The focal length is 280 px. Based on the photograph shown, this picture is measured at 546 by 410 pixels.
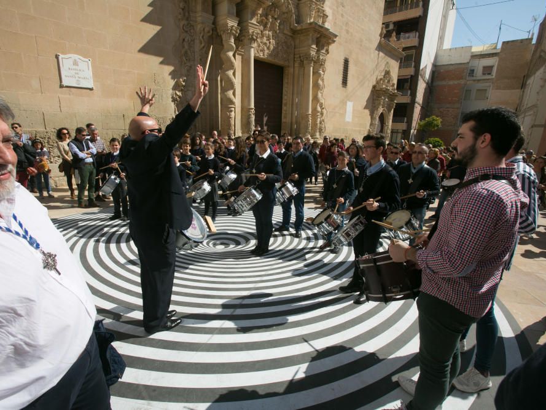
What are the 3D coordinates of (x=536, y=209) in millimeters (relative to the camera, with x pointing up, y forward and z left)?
(-40, 2683, -2497)

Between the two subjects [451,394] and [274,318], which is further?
[274,318]

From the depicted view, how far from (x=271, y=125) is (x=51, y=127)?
9.81m

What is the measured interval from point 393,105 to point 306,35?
13518 millimetres

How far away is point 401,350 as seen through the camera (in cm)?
277

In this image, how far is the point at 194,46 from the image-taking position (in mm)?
10270

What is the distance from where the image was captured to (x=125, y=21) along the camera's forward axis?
8.62m

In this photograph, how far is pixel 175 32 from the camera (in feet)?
32.0

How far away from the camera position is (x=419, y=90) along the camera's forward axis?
3436cm

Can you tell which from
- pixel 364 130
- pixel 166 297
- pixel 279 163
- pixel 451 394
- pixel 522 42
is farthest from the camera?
pixel 522 42

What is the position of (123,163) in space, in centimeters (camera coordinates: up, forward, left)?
(39, 258, 141)

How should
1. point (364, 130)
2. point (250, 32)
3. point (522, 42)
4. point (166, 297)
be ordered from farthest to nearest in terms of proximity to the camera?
point (522, 42)
point (364, 130)
point (250, 32)
point (166, 297)

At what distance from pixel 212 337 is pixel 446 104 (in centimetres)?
4641

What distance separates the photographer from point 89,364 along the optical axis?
134 centimetres

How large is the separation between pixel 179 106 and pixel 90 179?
4505mm

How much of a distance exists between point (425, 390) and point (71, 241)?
574 cm

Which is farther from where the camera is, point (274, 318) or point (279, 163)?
point (279, 163)

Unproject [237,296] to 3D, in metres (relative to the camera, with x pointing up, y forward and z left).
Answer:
(-1.20, 3.63, 0.46)

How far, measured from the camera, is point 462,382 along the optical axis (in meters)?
2.34

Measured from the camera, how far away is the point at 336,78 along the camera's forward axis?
17.5 meters

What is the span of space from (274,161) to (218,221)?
8.36 ft

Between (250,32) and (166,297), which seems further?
(250,32)

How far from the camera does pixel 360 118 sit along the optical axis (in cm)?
2124
